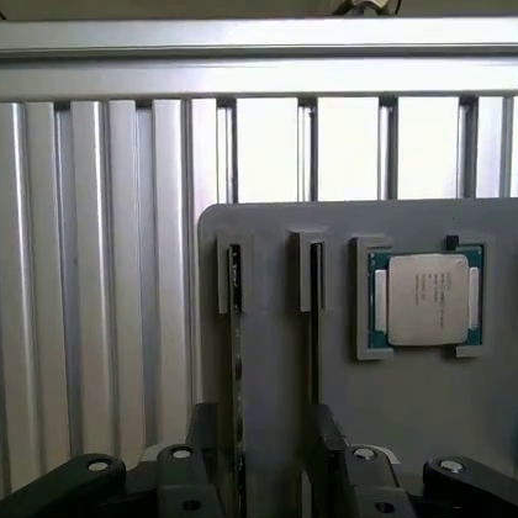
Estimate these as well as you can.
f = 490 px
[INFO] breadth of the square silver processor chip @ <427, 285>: 3.7 cm
